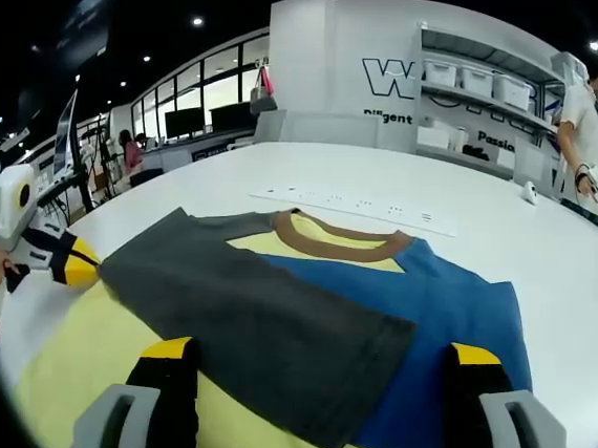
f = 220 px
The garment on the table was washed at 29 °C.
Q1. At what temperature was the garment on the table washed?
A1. 29 °C

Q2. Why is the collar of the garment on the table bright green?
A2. It isn't green; it's brown.

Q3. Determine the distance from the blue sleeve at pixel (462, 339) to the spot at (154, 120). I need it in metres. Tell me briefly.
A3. Looks like 6.287 meters.

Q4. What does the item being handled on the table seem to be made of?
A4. Soft fabric

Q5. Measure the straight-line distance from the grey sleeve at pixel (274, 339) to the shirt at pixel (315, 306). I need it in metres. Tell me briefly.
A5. Close to 0.034 meters.

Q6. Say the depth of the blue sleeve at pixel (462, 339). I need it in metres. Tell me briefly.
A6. About 0.089 meters.

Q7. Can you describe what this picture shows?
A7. A multicoloured garment lies partly folded on a white table in a large room, with gripper fingers around it and shelves and people in the background.

